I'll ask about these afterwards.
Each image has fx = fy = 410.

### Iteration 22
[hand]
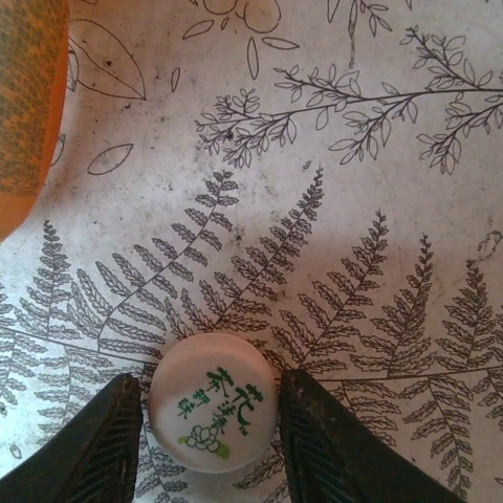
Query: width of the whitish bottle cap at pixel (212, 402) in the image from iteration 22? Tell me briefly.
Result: I'd estimate 2.9 centimetres.

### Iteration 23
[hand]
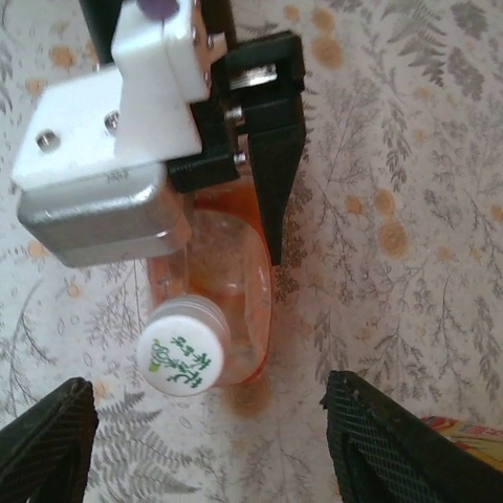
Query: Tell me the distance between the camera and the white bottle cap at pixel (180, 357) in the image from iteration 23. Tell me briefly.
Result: Around 13.1 centimetres.
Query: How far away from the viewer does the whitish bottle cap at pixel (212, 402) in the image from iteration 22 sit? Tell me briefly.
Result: 9.0 centimetres, roughly.
